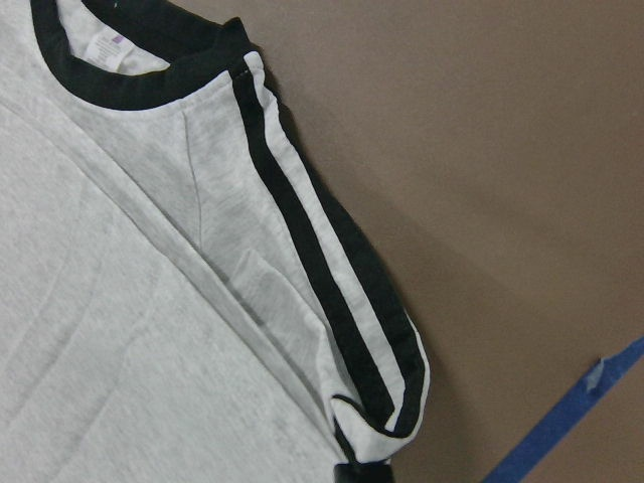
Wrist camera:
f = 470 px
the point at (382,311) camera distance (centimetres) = 20
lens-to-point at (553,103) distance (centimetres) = 19
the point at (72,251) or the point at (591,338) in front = point at (591,338)
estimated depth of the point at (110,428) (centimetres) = 24
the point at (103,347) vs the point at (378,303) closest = point at (378,303)
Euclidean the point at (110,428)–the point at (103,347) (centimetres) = 4
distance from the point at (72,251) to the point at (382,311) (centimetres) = 18
